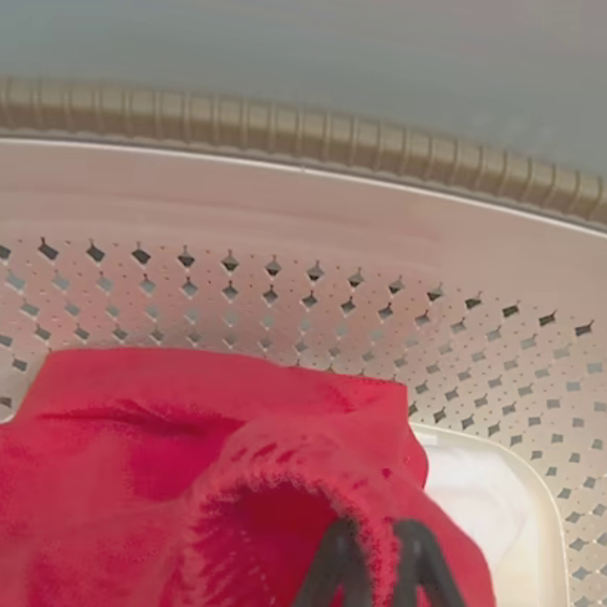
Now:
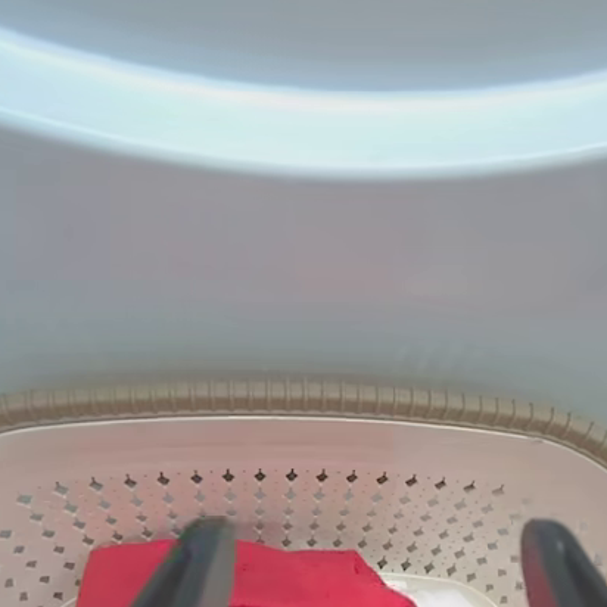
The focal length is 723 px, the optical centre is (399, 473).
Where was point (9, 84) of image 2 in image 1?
out of view
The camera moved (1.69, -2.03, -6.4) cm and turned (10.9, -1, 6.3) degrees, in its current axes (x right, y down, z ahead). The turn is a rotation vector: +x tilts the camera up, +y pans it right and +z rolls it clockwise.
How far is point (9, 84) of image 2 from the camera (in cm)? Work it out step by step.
In image 1: out of view, so can't triangulate
Depth by eye: about 16.5 cm
